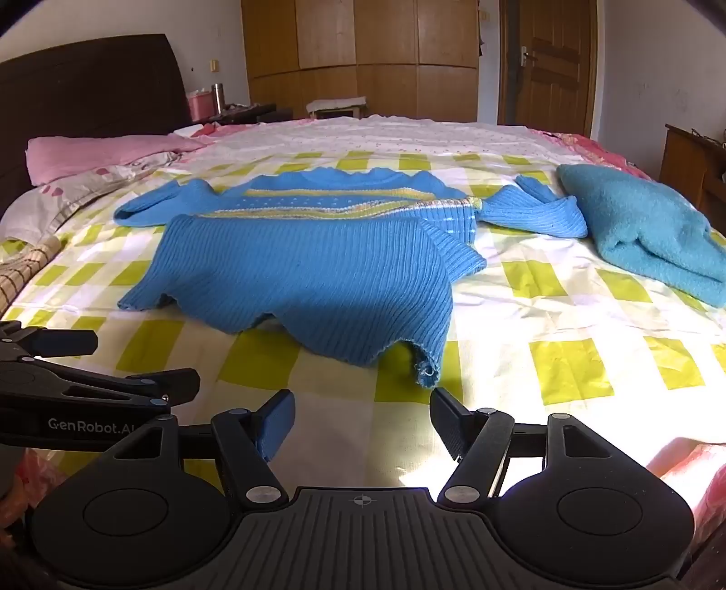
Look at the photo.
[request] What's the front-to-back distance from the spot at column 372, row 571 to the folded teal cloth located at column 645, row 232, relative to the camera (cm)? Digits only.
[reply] 23.4
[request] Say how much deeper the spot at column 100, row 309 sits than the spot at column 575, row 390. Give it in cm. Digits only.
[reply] 10.2
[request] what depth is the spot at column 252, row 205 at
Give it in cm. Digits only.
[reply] 44.1
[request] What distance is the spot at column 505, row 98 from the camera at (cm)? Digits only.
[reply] 232.6
